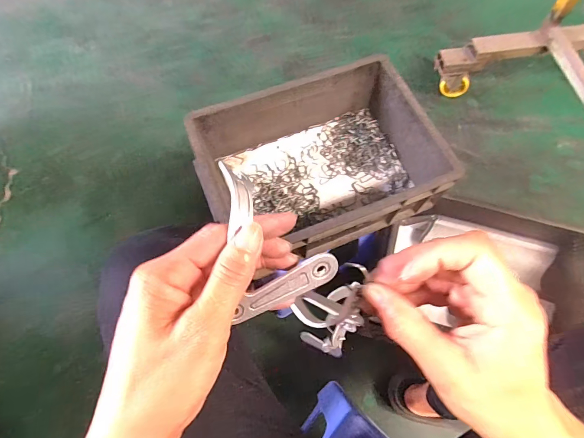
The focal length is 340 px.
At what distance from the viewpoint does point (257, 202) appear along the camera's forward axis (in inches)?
22.53

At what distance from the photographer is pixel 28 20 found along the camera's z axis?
3.716ft

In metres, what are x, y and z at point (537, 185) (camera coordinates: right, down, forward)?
(0.669, -0.090, 0.906)

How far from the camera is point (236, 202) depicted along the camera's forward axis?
0.183 metres

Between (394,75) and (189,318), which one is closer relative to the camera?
(189,318)

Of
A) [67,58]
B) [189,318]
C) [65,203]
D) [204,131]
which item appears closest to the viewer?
[189,318]

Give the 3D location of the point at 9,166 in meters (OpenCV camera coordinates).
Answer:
(-0.720, -0.135, 0.898)

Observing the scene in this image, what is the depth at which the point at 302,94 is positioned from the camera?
541 mm

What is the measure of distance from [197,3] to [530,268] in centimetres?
123.8

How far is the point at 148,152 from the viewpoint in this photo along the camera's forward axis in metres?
0.935

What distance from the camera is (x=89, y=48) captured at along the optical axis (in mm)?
1081

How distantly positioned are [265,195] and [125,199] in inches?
19.49

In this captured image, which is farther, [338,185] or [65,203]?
[65,203]

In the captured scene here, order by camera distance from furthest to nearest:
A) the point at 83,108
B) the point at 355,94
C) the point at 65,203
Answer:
the point at 83,108, the point at 65,203, the point at 355,94

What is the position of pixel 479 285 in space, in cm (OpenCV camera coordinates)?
(8.9, 3.1, 16.0)

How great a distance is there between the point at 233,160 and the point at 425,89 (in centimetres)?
75.8

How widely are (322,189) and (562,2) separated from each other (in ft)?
2.548

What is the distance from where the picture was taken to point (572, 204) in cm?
87.7

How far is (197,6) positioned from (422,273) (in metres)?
1.287

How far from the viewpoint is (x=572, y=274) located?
1.886 feet

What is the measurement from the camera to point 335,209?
22.48 inches

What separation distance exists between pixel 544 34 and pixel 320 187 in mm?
770
